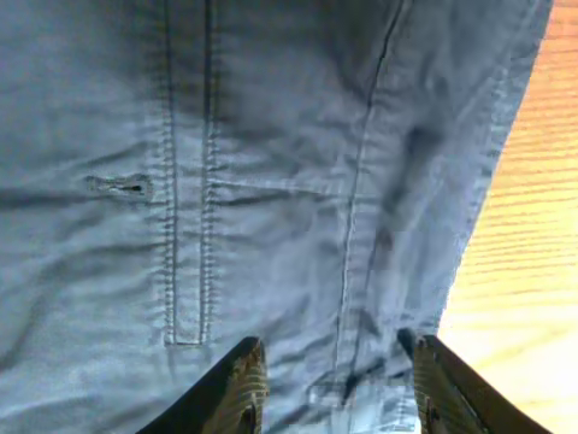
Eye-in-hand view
Q: Tell me how far the end effector's fingertips are from the blue cloth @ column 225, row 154. A rough figure will do. Write numbers in words.
A: Four inches
